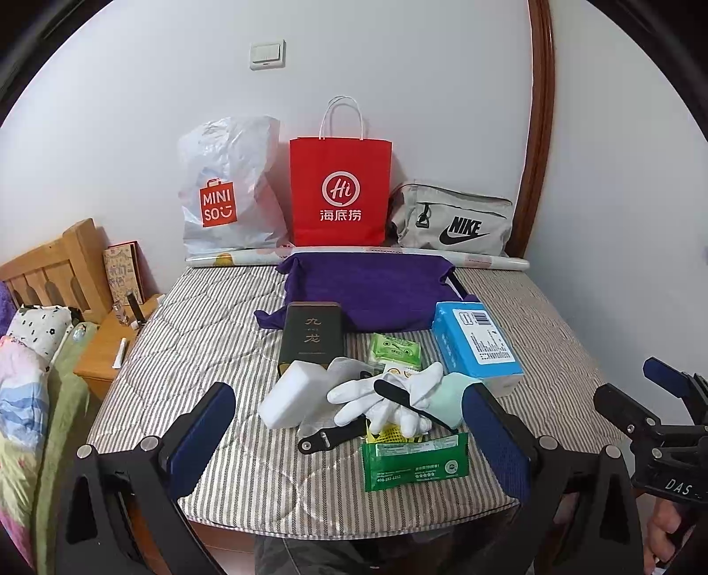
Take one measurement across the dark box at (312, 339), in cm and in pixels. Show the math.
Physical size ≈ 7.9 cm
Opposite edges: (281, 339), (344, 339)
Size in pixels = 344 − 281 = 63 px
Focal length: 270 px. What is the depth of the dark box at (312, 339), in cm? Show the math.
Depth = focal length × physical size / size in pixels = 270 × 7.9 / 63 = 33.9 cm
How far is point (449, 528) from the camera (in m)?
0.209
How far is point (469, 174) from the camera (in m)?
0.685
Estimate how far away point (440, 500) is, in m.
0.230
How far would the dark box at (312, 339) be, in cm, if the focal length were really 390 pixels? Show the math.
Depth = focal length × physical size / size in pixels = 390 × 7.9 / 63 = 48.9 cm
